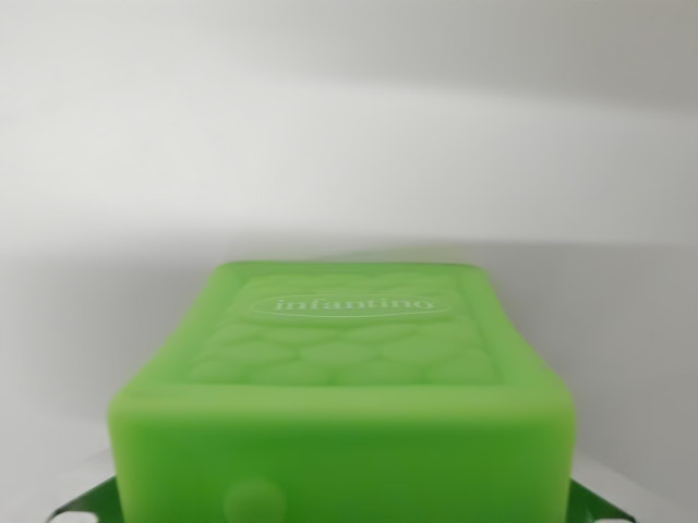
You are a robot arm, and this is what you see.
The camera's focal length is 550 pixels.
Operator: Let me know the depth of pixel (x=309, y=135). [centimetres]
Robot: roughly 10.6 cm
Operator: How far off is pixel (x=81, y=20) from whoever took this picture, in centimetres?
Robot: roughly 10.0 cm
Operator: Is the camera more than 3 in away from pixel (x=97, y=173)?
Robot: yes
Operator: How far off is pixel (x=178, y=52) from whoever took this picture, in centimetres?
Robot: roughly 10.2 cm
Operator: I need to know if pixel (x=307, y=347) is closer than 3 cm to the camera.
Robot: no
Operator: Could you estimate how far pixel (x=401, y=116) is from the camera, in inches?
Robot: roughly 4.1 in
